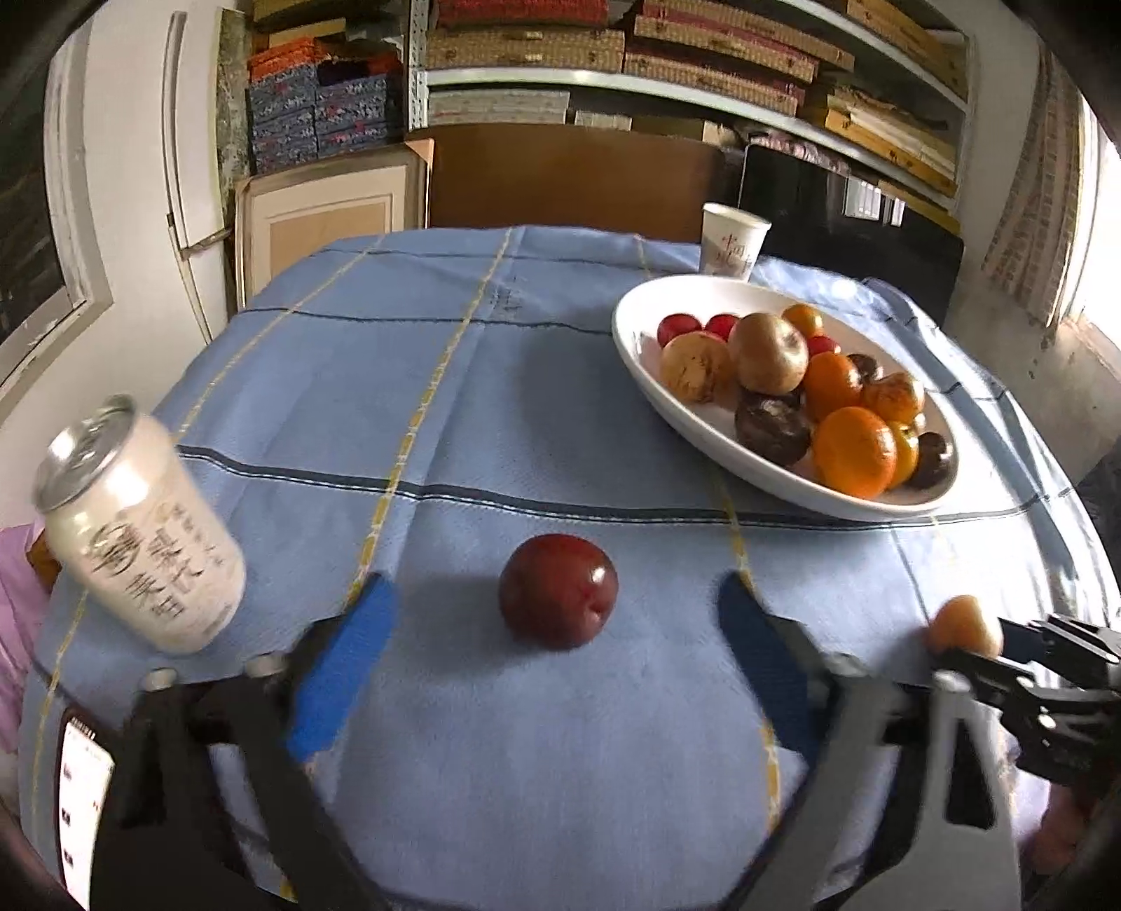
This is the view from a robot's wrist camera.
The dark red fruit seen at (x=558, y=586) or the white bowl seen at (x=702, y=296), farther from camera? Probably the white bowl.
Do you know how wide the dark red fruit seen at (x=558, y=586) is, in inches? Just about 1.5in.
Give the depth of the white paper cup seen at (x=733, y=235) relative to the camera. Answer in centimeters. 35.4cm or so.
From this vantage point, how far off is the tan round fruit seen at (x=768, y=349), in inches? Around 7.5in.
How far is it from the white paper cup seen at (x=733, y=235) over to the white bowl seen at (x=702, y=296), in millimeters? Somewhere around 107mm.
